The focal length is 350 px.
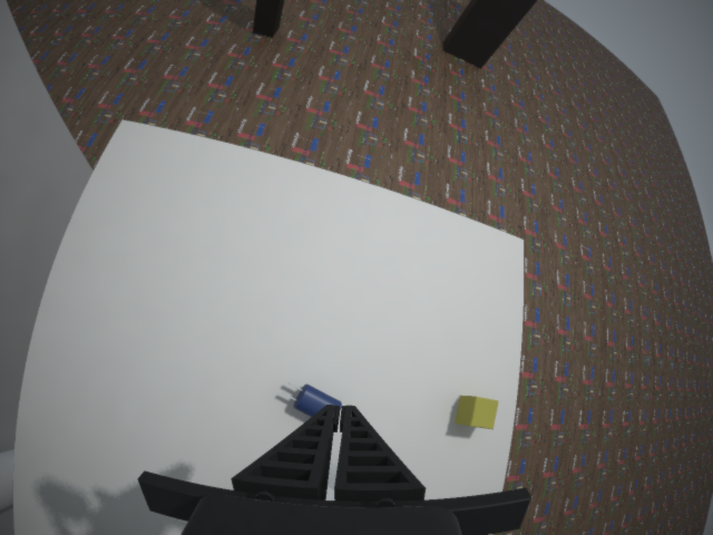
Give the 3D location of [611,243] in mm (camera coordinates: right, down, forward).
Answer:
(1629, -153, 1834)

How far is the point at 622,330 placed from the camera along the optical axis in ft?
5.447

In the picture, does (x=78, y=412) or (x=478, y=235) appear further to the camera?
(x=478, y=235)

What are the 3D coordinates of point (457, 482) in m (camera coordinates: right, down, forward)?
(0.134, 0.285, 0.393)

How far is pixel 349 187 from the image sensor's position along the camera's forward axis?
0.468 metres

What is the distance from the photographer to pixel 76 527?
23.8 centimetres

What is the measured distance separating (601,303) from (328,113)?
176.1 centimetres

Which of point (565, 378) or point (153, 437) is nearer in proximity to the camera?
point (153, 437)

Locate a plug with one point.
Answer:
(312, 400)

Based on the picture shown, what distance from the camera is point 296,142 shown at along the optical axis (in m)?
1.348

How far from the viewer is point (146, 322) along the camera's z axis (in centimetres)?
34.4

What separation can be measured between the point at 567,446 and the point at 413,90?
1.945 meters

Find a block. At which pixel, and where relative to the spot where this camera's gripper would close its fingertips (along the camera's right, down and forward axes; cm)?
(476, 411), offset (15.4, 10.9, 23.1)

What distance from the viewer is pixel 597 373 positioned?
150.5cm

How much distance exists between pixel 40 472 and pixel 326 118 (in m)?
1.499

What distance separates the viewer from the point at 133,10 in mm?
1312

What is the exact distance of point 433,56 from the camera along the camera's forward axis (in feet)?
5.913

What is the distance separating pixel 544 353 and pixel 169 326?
5.089 feet

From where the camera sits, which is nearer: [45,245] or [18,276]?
[18,276]
